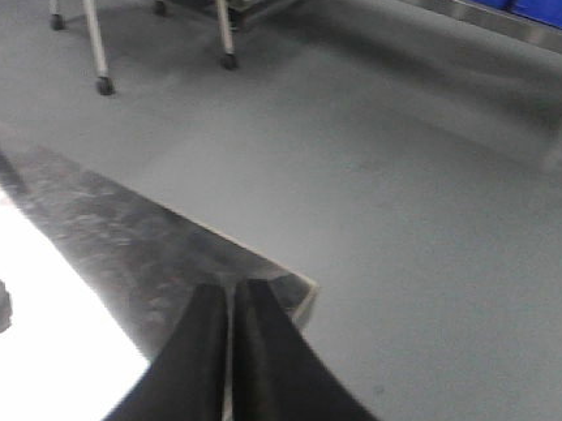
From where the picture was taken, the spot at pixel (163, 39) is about 8.2 ft away.
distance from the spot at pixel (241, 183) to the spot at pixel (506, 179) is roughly 2.8 ft
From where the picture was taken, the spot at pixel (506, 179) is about 6.8 ft away.
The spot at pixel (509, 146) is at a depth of 7.3 ft.
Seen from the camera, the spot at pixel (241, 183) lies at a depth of 6.1 ft.
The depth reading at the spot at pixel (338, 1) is 10.0 ft.
